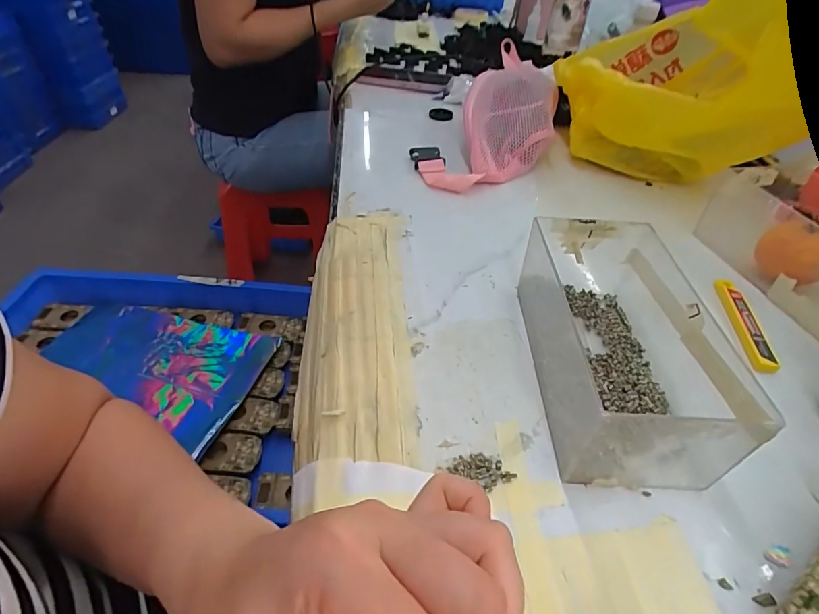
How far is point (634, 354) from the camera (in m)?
0.268
